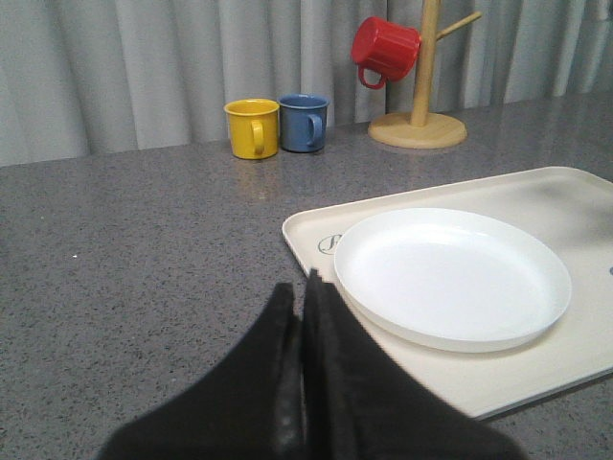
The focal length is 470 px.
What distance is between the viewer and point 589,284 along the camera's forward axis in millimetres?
389

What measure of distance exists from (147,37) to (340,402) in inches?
26.22

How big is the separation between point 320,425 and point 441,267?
0.347m

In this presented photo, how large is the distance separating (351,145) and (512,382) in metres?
0.462

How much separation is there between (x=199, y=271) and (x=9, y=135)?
1.333 ft

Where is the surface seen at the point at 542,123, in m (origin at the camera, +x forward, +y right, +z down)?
(0.783, 0.389, -0.141)

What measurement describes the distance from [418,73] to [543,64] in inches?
13.30

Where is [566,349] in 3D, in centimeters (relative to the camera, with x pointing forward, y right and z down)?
(32.5, 17.8, 9.6)

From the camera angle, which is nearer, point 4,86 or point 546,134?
point 4,86

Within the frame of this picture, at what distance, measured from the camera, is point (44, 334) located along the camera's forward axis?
0.350 m

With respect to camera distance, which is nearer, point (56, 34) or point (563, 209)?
point (563, 209)

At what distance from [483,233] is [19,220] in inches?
18.90

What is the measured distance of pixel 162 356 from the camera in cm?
32.7

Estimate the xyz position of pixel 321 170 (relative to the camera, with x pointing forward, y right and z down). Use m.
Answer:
(0.625, 0.019, -0.051)

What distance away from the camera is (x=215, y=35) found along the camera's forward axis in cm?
68.4

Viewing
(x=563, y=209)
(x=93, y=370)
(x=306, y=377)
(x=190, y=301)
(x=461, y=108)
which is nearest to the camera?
(x=306, y=377)

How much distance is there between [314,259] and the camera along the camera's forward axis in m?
0.429

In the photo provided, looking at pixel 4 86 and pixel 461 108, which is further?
pixel 461 108

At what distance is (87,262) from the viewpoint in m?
0.437

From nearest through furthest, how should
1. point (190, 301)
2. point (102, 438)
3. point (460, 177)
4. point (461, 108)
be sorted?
point (102, 438), point (190, 301), point (460, 177), point (461, 108)

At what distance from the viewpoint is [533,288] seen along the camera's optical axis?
377mm

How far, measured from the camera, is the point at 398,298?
37.3 cm

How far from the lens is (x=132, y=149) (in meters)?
0.712
